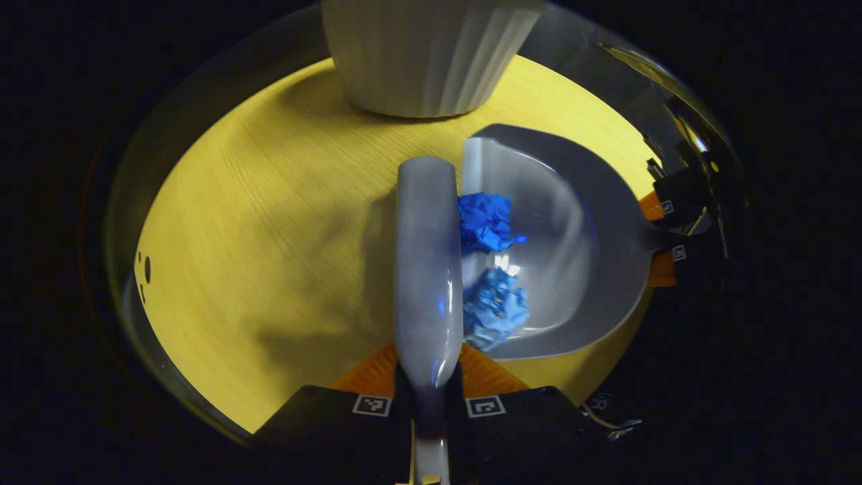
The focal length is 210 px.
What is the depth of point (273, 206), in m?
0.151
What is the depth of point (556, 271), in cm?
16.6
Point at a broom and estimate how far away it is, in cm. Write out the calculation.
Location: (429, 256)
Edge pixels: (395, 322), (461, 320)
Size in the image = √((461 - 395)² + (322 - 320)²) = 66 px
Actual size ≈ 3.3 cm
Depth = focal length · actual size / size in the image = 210 · 3.3 / 66 = 10.5 cm
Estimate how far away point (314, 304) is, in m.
0.142
